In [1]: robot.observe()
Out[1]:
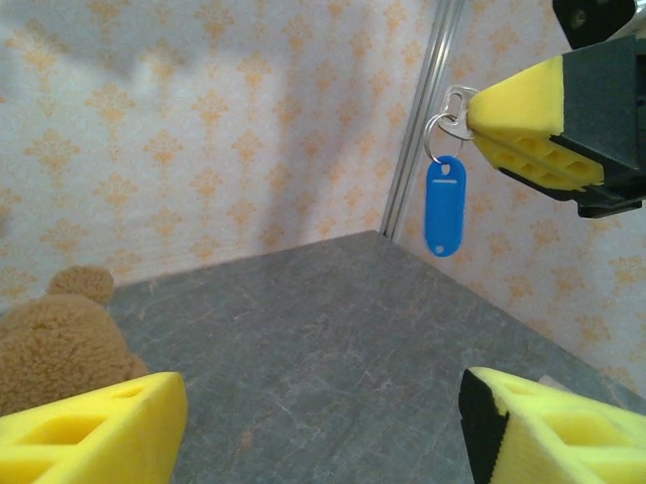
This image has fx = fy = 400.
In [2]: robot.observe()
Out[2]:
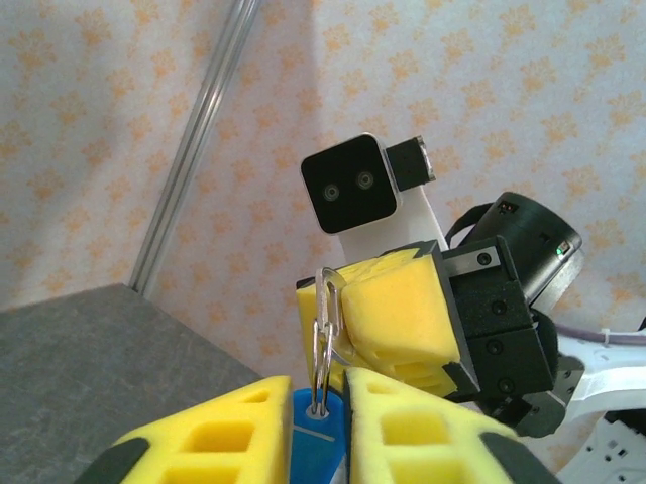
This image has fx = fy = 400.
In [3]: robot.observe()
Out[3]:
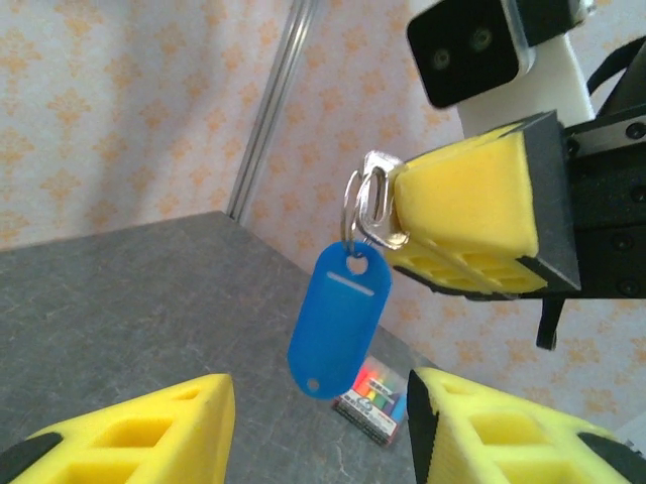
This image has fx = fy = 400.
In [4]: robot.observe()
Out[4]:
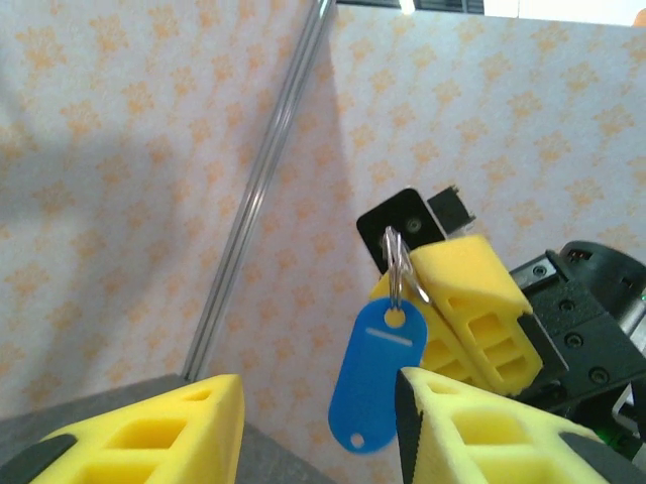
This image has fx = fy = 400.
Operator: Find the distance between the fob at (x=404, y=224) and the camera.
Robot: 8.7 inches.
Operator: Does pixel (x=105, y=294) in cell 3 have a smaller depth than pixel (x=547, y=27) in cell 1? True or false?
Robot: True.
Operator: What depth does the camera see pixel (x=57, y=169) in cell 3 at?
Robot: 23.6 inches.
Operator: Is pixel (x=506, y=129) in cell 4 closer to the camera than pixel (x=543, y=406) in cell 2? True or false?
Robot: False.
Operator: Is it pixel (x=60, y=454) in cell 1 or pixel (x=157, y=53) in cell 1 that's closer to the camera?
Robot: Pixel (x=60, y=454) in cell 1.
